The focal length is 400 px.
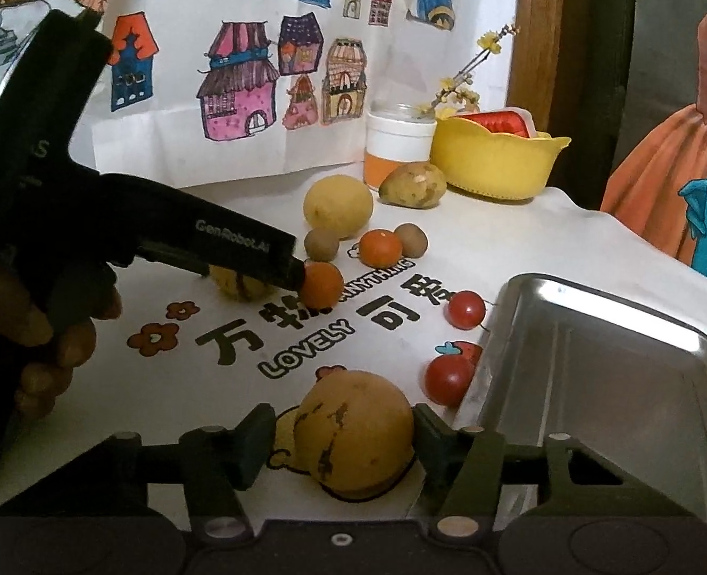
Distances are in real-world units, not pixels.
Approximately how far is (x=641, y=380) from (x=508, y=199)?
0.328 meters

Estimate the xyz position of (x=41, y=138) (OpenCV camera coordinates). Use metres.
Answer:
(-0.097, -0.050, 0.090)

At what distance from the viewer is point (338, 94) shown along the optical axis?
15.96 inches

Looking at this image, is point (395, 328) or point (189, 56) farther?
point (189, 56)

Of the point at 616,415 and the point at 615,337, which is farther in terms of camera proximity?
the point at 615,337

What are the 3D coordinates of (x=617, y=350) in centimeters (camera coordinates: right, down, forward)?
(18.8, 4.0, 23.4)

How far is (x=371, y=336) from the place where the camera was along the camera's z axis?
0.229 meters

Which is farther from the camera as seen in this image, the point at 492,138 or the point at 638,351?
the point at 492,138

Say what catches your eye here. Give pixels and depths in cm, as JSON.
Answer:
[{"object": "empty metal tray", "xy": [604, 376], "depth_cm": 20.9}]

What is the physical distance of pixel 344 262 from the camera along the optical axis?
0.309 m

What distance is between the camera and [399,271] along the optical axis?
30.3 centimetres

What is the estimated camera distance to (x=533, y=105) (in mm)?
553

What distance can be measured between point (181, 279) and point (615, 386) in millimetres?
297

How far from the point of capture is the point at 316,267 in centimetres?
24.2

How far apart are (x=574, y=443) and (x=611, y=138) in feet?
2.679

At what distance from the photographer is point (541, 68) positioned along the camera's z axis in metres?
0.517

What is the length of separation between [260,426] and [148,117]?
0.278m

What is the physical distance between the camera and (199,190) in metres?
0.339
